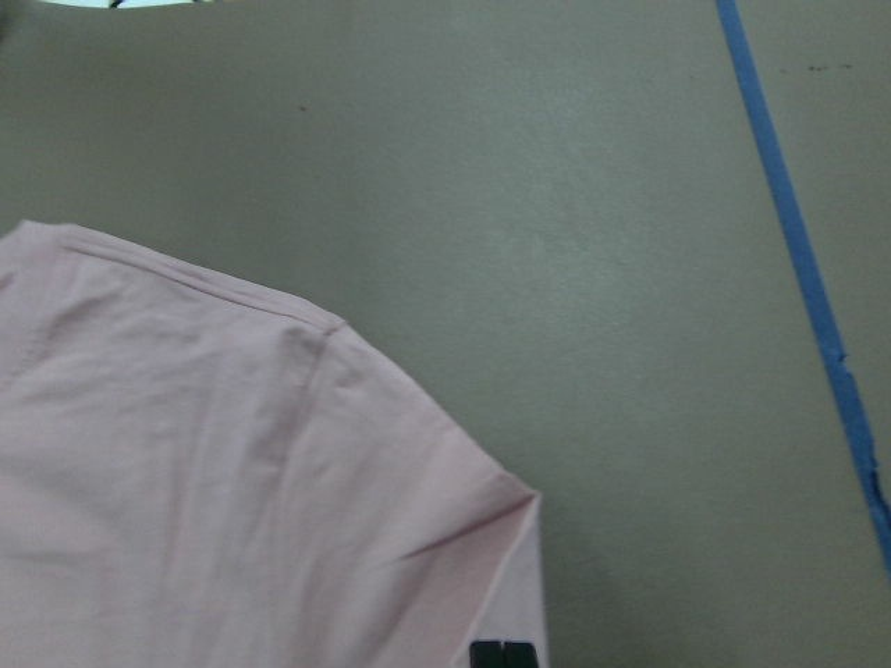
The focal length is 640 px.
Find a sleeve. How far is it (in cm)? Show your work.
Location: (409, 562)
Edge pixels: (281, 495), (540, 495)
Apparent span = 540 − 281 = 259 px
Actual span ≈ 9.7 cm
Distance from the camera = focal length × actual span / apparent span = 640 × 9.7 / 259 = 24.0 cm
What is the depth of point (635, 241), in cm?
28.0
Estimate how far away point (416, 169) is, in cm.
29.8
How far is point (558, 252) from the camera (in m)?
0.279
